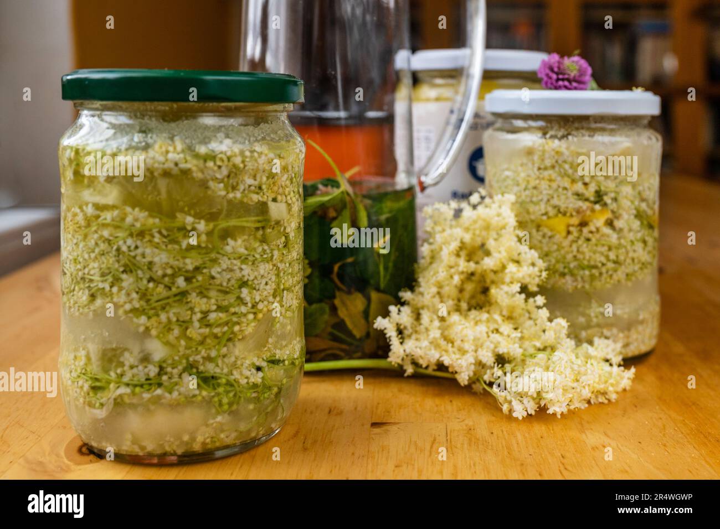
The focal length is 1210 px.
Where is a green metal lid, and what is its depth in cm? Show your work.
Location: (183, 86)
Edge pixels: (62, 84), (302, 88)
Size in pixels = √((302 - 62)² + (88 - 84)²) = 240 px
Actual size ≈ 8.6 cm
Distance from the camera = focal length × actual size / size in pixels = 1210 × 8.6 / 240 = 43.4 cm
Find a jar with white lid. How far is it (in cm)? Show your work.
Location: (586, 202)
Edge pixels: (551, 90), (631, 356)
Size in pixels = √((631 - 551)² + (356 - 90)²) = 278 px
Actual size ≈ 12.8 cm
Distance from the camera = focal length × actual size / size in pixels = 1210 × 12.8 / 278 = 55.7 cm
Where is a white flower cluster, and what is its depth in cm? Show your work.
Location: (495, 316)
Edge pixels: (424, 213), (584, 405)
Size in pixels = √((584 - 424)² + (405 - 213)²) = 250 px
Actual size ≈ 11.2 cm
Distance from the camera = focal length × actual size / size in pixels = 1210 × 11.2 / 250 = 54.2 cm
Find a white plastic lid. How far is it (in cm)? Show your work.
Location: (573, 102)
Edge pixels: (485, 102), (659, 103)
Size in pixels = √((659 - 485)² + (103 - 102)²) = 174 px
Actual size ≈ 7.8 cm
Distance from the camera = focal length × actual size / size in pixels = 1210 × 7.8 / 174 = 54.2 cm
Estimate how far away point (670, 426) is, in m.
0.50
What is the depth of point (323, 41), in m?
0.55
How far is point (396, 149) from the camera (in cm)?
57.6
